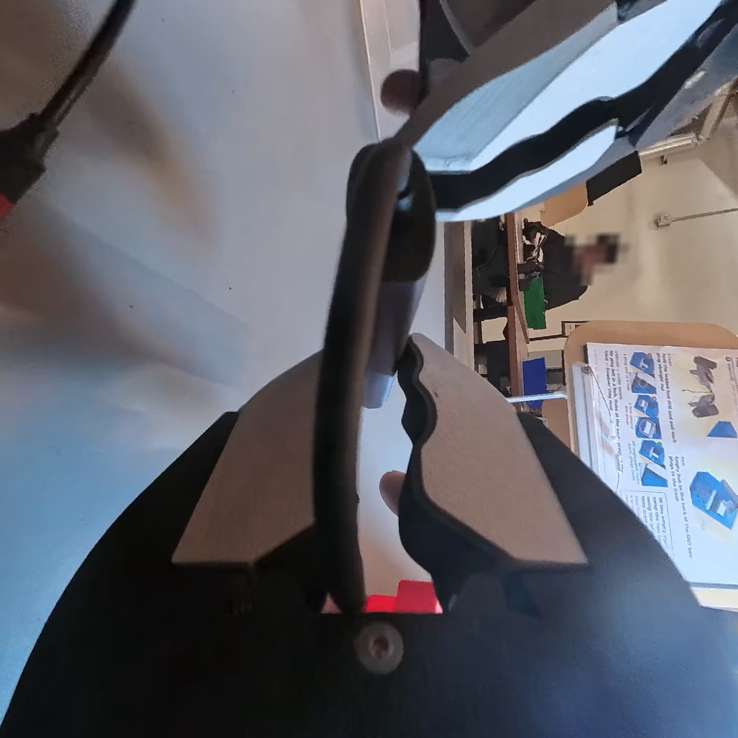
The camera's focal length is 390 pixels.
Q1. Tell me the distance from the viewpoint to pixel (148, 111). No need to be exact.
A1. 14 cm

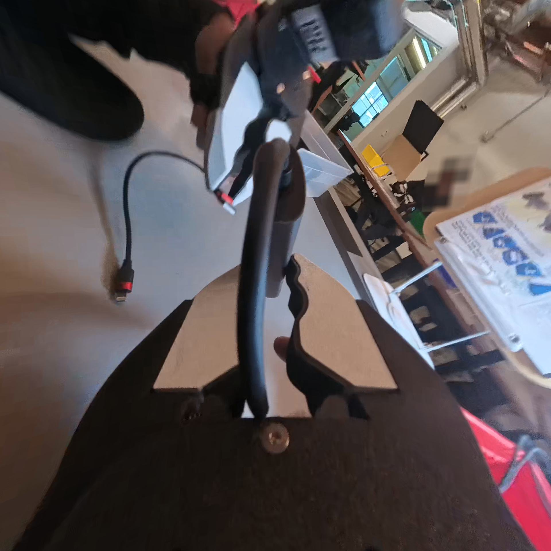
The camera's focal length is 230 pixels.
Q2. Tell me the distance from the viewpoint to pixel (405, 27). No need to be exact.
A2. 440 cm

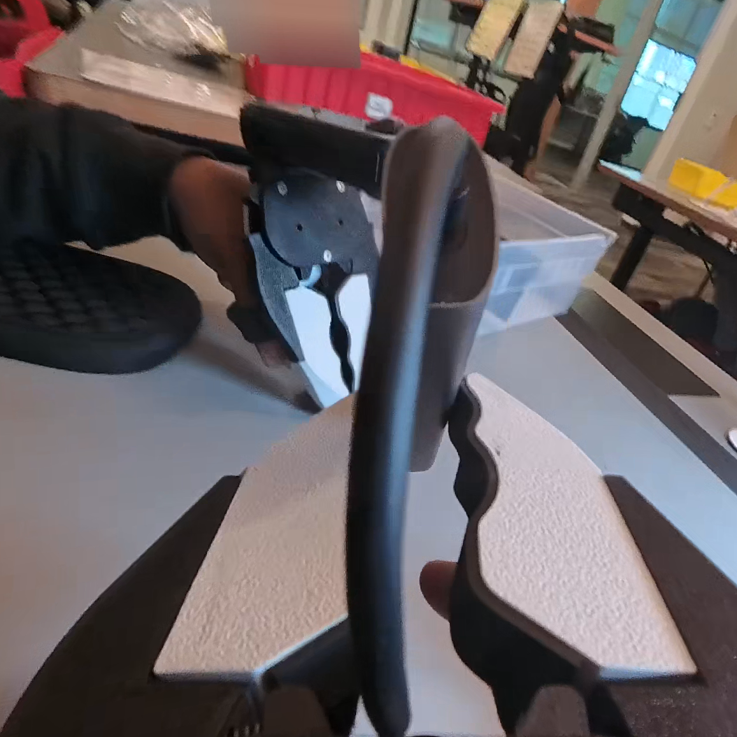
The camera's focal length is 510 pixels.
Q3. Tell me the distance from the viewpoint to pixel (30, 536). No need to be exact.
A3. 23 cm

